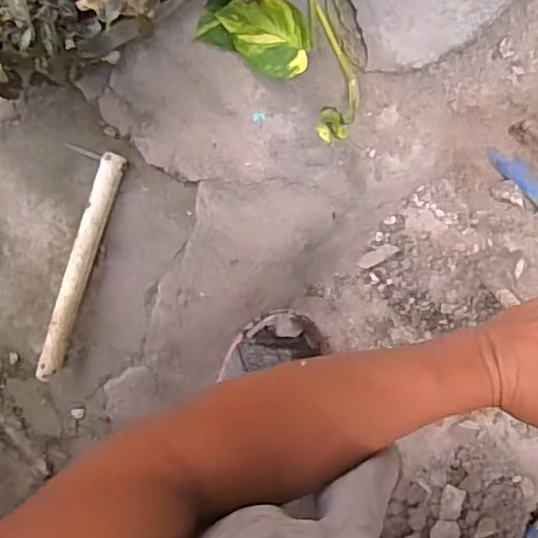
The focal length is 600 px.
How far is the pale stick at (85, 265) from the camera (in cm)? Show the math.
Opposite edges: (115, 154), (43, 381)
True span ~ 22.4 cm
Apparent span = sqrt((115 - 43)**2 + (381 - 154)**2) = 238 px
Distance from the camera = focal length * true span / apparent span = 600 * 22.4 / 238 = 56.5 cm
